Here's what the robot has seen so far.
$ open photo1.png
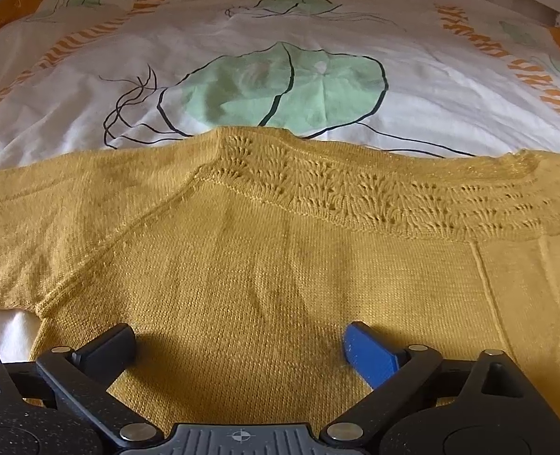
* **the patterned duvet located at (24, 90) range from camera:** 0.362 m
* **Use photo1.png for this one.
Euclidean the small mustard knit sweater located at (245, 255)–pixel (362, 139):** 0.137 m
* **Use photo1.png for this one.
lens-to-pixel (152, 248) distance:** 0.161 m
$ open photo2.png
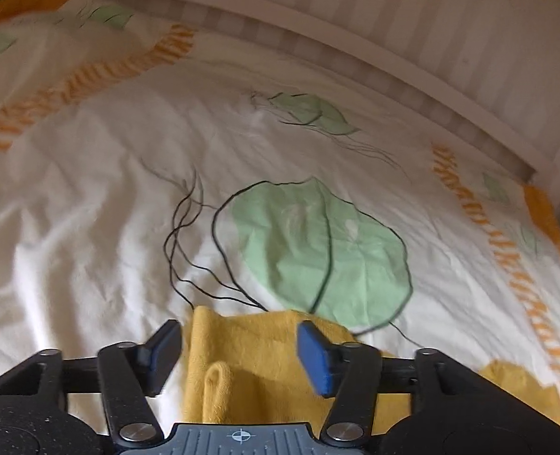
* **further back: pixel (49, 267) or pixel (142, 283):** Pixel (142, 283)
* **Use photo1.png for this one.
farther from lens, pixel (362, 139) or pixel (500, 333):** Pixel (362, 139)
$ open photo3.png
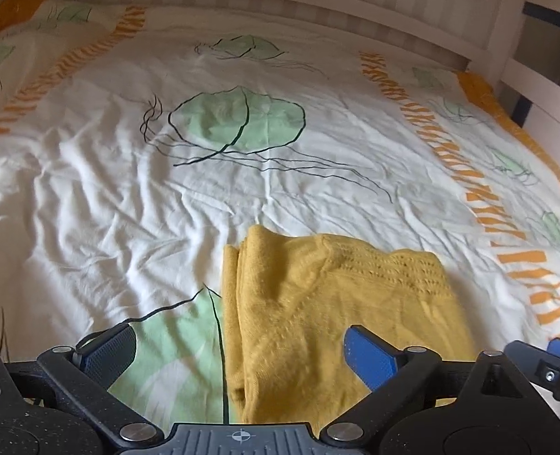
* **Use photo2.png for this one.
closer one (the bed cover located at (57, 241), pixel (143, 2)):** The bed cover located at (57, 241)
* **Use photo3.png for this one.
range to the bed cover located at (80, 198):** 0.330 m
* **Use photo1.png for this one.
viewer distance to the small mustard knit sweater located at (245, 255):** 0.159 m
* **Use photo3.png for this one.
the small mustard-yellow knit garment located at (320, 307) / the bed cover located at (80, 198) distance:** 0.270 m
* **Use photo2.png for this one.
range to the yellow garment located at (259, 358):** 0.224 m
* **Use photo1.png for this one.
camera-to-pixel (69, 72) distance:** 0.393 m
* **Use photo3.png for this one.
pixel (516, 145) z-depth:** 0.766 m
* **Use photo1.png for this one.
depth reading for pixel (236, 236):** 0.168 m
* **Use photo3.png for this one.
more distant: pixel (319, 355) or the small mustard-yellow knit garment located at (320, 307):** The small mustard-yellow knit garment located at (320, 307)
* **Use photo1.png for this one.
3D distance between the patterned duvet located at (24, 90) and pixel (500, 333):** 0.557 m
